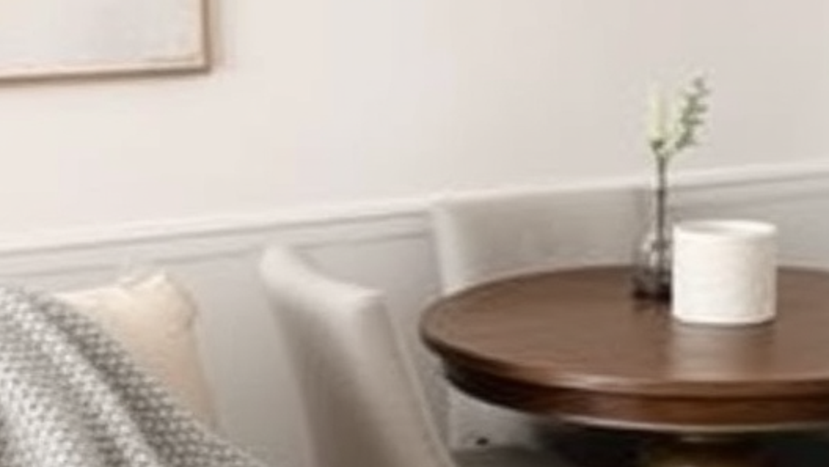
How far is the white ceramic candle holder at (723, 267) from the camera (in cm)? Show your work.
Edges: (670, 274), (777, 274)
Physical size ~ 18.9 cm
Size in pixels = 777 - 670 = 107 px
Focal length ~ 2030 px
Distance = focal length * physical size / size in pixels = 2030 * 18.9 / 107 = 358.6 cm
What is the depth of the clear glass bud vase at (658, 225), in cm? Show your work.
Edges: (658, 161), (653, 304)
Physical size ~ 27.0 cm
Size in pixels = sqrt((658 - 653)**2 + (304 - 161)**2) = 143 px
Distance = focal length * physical size / size in pixels = 2030 * 27.0 / 143 = 383.3 cm
